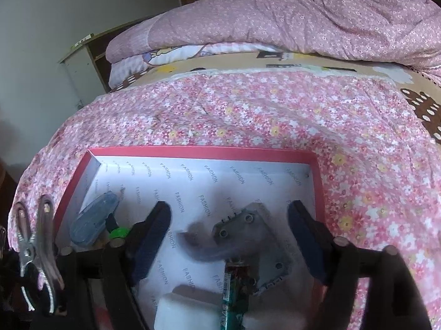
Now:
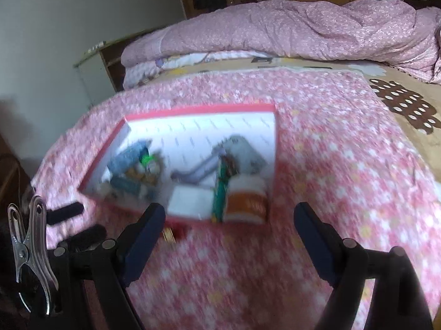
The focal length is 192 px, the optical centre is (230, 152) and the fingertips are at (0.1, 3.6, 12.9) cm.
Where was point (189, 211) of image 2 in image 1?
out of view
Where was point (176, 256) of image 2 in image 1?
out of view
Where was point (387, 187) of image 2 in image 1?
[439, 281]
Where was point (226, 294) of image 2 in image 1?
out of view
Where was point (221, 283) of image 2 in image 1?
out of view
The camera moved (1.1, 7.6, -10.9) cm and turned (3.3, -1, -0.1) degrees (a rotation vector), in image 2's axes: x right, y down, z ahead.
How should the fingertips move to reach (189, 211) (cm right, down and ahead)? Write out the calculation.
In image 1: out of view, so can't triangulate
Depth: about 18.7 cm
Right of the camera: about -4.1 cm
Down from the camera: about 6.0 cm
From the fingertips = (right, down, depth) - fingertips = (-4.1, 6.0, 18.7) - (0.1, 3.6, 12.9) = (-4.2, 2.4, 5.8) cm
Is that point where the fingertips would close? no
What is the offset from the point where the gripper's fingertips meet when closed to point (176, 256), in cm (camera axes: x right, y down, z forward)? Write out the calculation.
In image 1: out of view, so can't triangulate
Depth: about 17.5 cm
Right of the camera: about -5.7 cm
Down from the camera: about 10.8 cm
From the fingertips = (right, down, depth) - fingertips = (-5.7, 10.8, 17.5) - (0.1, 3.6, 12.9) = (-5.8, 7.2, 4.6) cm
Is that point where the fingertips would close? no
